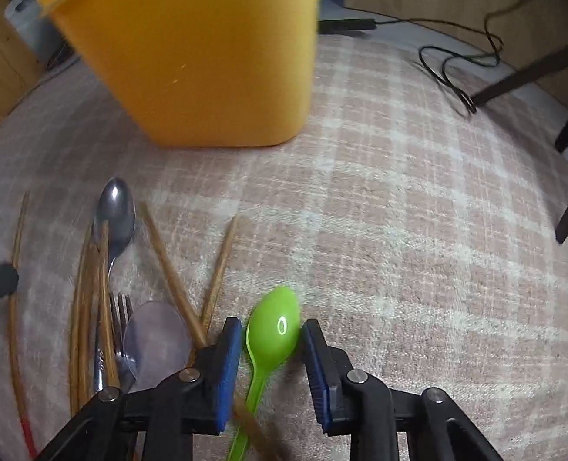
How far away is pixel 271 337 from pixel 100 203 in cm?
13.2

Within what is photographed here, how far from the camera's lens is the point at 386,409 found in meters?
0.06

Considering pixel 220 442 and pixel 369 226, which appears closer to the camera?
pixel 220 442

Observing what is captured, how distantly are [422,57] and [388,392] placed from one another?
12.03 inches

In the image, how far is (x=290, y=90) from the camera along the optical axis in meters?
0.13

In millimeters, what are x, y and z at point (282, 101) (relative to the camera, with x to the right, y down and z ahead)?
(0, -69, 132)

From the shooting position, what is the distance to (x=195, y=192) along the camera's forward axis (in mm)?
157

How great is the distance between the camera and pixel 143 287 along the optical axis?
136 millimetres

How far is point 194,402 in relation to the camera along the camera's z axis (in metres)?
0.06

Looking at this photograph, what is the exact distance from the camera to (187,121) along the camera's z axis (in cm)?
14.3

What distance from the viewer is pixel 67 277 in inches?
5.52

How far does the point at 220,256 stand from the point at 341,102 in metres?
0.14

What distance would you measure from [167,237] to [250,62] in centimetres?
10.6

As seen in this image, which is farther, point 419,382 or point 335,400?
point 419,382

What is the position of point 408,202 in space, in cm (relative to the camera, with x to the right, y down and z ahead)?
(7.5, -1.8, 14.8)

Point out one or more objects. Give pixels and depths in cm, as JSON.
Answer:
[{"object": "yellow tub", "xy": [212, 61], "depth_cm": 10.1}, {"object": "green spoon", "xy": [274, 331], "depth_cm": 11.5}, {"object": "counter", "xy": [417, 235], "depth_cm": 14.0}]

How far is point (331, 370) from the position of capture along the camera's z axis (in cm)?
8.0

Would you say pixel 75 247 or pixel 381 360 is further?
pixel 75 247
